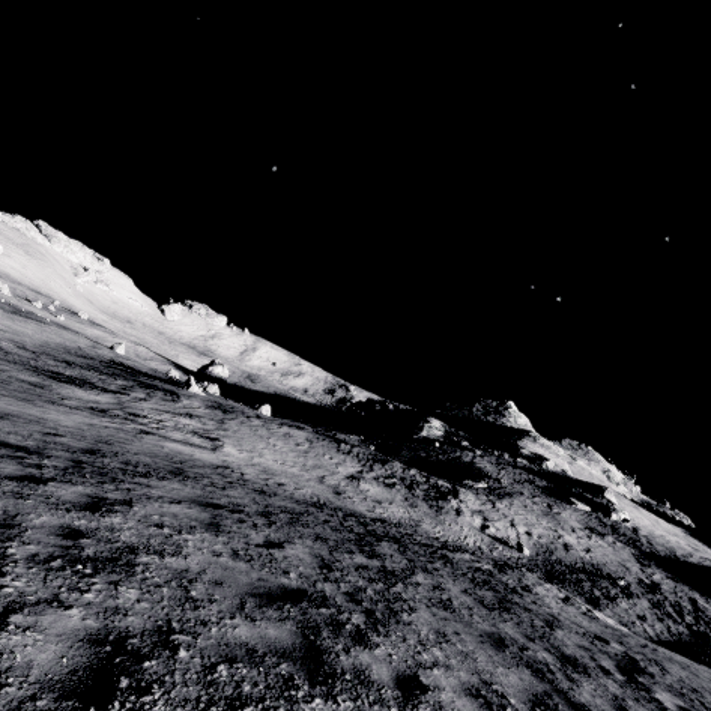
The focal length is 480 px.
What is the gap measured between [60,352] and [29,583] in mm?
30824

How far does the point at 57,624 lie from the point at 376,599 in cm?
536

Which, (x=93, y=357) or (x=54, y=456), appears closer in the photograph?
(x=54, y=456)

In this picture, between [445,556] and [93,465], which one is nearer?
[93,465]

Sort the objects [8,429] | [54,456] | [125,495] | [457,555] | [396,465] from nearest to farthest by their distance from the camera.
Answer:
[125,495]
[54,456]
[8,429]
[457,555]
[396,465]

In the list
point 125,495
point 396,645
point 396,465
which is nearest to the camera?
point 396,645

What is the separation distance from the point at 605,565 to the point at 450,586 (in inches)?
820

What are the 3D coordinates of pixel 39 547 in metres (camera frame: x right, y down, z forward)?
(-3.22, 1.98, 4.50)

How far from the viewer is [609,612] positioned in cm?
1991

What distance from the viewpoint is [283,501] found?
45.4 feet

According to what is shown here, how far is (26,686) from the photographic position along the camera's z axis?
102 inches

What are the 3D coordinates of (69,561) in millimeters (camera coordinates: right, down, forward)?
(-2888, 2100, 4472)

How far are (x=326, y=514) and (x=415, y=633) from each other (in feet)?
27.0

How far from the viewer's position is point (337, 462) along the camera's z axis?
27.5 meters

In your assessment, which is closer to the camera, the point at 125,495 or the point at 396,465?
the point at 125,495

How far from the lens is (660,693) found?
342 inches

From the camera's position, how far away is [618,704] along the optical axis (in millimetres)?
7098

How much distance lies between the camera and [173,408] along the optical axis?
24934 millimetres

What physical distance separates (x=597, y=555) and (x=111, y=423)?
91.7 feet

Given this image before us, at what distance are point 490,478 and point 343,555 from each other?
37992mm

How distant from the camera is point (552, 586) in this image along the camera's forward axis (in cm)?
1933

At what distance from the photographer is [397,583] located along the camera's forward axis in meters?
9.21

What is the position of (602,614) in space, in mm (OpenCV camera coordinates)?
(9661, 10329, 19045)
